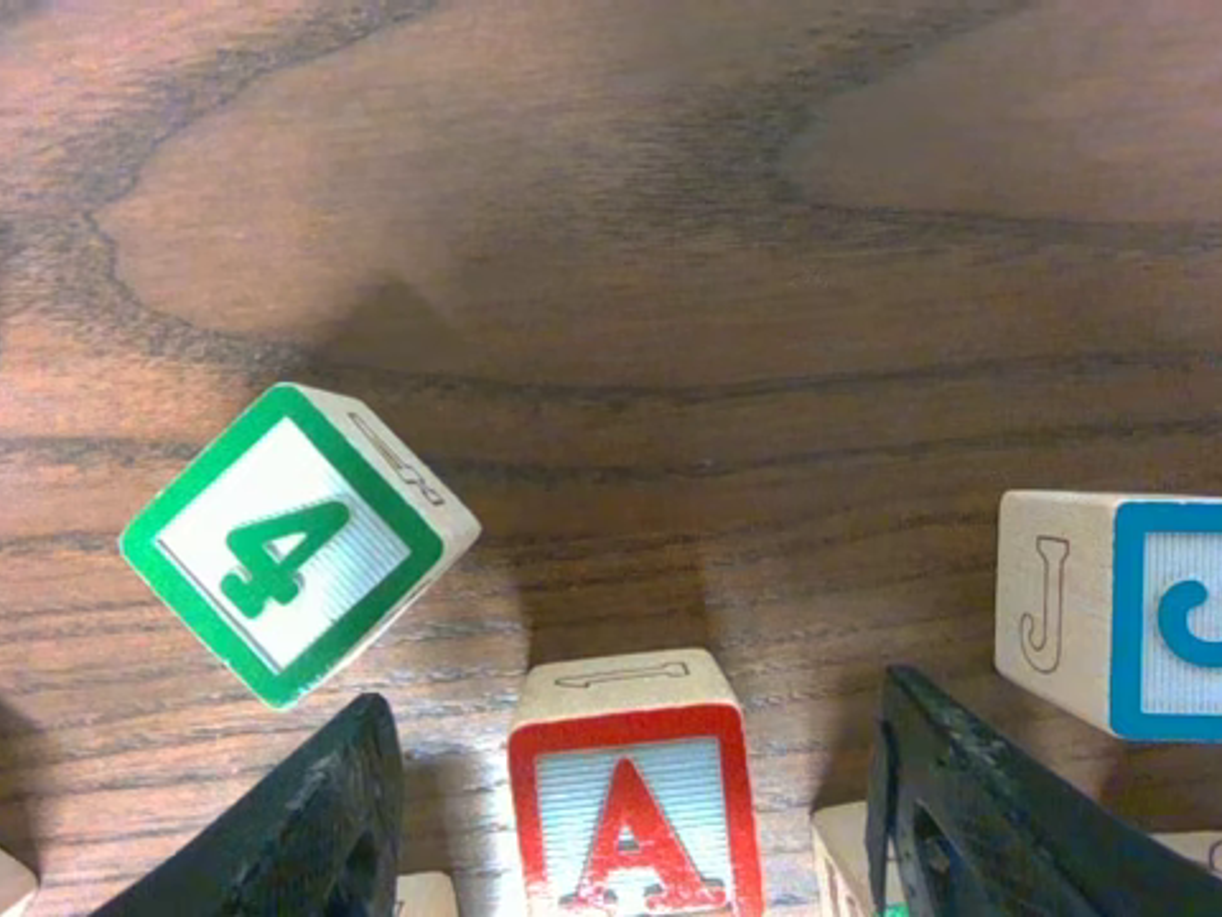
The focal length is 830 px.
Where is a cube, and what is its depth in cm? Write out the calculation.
Location: (309, 526)
Edge pixels: (211, 446), (386, 628)
Apparent size = √((386 − 211)² + (628 − 446)²) = 252 px
Physical size ≈ 3.1 cm
Distance = focal length × physical size ÷ apparent size = 830 × 3.1 ÷ 252 = 10.2 cm
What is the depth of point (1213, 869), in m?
0.12
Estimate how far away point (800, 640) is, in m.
0.13
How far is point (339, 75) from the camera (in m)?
0.14
